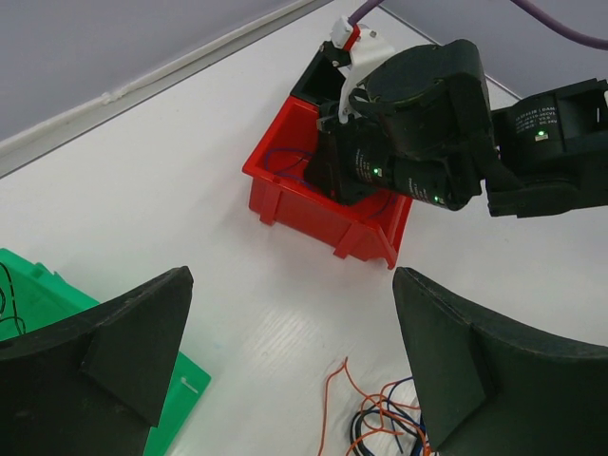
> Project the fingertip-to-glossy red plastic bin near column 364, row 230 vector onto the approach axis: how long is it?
5.5 inches.
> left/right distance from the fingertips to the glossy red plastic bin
Right by 2.4 inches.
